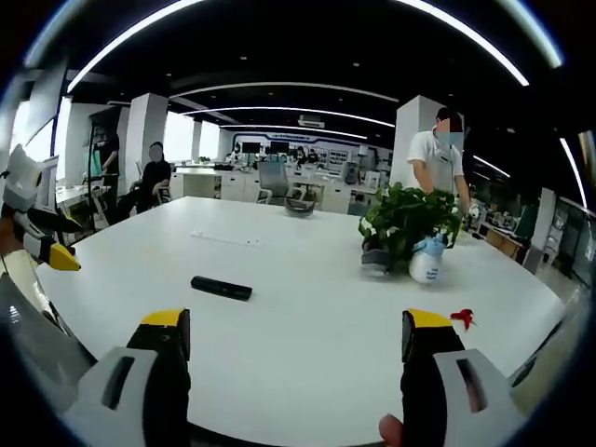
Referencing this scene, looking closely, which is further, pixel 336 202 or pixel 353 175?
pixel 353 175

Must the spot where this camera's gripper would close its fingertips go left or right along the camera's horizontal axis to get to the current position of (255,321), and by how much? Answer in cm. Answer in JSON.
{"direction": "left", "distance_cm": 9.1}

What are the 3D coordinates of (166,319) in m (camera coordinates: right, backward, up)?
(-0.072, -0.081, -0.053)

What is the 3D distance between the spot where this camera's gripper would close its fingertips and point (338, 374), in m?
0.22

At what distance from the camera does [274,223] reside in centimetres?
92.0

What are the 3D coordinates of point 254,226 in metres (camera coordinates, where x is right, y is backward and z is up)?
(-0.183, -0.849, -0.014)

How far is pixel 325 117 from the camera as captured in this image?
517.3cm

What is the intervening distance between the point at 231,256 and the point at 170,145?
542.5cm

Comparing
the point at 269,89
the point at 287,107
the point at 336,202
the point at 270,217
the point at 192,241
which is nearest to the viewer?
the point at 192,241

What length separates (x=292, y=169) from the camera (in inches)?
135.80

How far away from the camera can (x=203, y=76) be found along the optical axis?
2.77m

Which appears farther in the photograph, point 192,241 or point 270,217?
point 270,217

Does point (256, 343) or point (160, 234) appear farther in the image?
point (160, 234)

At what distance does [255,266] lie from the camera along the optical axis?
0.54 metres

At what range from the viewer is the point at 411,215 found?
0.52 meters

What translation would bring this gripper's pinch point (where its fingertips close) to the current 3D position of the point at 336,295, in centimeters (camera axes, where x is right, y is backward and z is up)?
(8.6, -32.2, -12.1)

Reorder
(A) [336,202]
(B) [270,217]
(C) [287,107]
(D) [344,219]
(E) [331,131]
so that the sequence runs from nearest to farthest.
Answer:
(B) [270,217], (D) [344,219], (A) [336,202], (C) [287,107], (E) [331,131]

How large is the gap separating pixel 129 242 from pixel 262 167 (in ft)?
7.53

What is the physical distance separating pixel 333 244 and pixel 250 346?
534 mm

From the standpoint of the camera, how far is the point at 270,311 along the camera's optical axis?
1.239 feet

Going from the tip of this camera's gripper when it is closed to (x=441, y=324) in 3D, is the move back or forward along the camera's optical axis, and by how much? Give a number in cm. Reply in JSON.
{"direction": "back", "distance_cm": 5.5}

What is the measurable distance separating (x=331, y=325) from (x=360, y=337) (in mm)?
66

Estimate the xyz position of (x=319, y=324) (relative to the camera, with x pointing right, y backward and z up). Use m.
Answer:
(0.046, -0.354, -0.202)

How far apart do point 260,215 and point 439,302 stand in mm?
879

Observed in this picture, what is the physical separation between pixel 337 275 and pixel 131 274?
0.58 meters

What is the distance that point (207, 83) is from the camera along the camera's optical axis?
3055mm

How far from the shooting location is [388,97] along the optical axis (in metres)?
2.98
